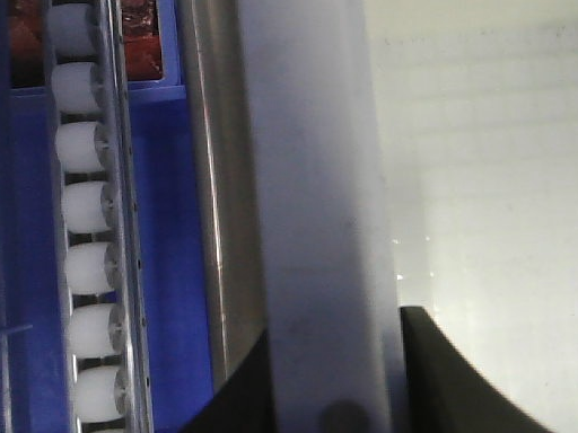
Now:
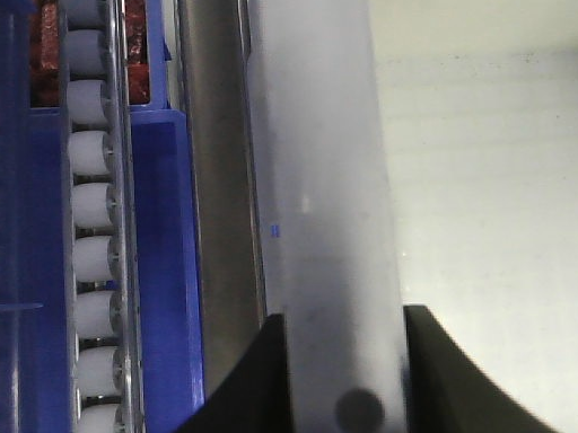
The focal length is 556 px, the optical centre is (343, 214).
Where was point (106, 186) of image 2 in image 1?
[101, 185]
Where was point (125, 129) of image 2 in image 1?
[123, 117]
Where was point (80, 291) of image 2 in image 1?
[77, 304]
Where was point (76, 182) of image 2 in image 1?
[67, 181]
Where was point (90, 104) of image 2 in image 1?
[80, 90]
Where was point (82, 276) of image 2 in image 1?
[78, 288]
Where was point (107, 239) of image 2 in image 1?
[104, 246]
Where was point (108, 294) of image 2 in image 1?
[108, 309]
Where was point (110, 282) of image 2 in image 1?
[109, 294]
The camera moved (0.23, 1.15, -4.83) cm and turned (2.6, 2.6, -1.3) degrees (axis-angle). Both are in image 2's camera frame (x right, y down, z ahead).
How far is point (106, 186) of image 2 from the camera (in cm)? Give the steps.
Same point in image 1: (101, 185)
Lens distortion: small
Corrected for the turn = (101, 185) rotated by (-2.6, -2.6, 1.3) degrees = (71, 204)
Disparity in x = 71 - 106 = -35 px
Pixels from centre = 71 - 343 = -272 px
Depth = (focal length * move right - pixels from centre * move ahead) / disparity = (556 * 0.23 - (-272) * (-4.83)) / (-35) = (127.88 - 1313.76) / (-35) = -1185.88 / (-35) = 33.9 cm
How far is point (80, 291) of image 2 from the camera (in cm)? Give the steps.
Same point in image 1: (77, 304)
Lens distortion: small
Corrected for the turn = (77, 304) rotated by (-2.6, -2.6, 1.3) degrees = (41, 326)
Disparity in x = 41 - 80 = -39 px
Pixels from centre = 41 - 343 = -302 px
Depth = (focal length * move right - pixels from centre * move ahead) / disparity = (556 * 0.23 - (-302) * (-4.83)) / (-39) = (127.88 - 1458.66) / (-39) = -1330.78 / (-39) = 34.1 cm
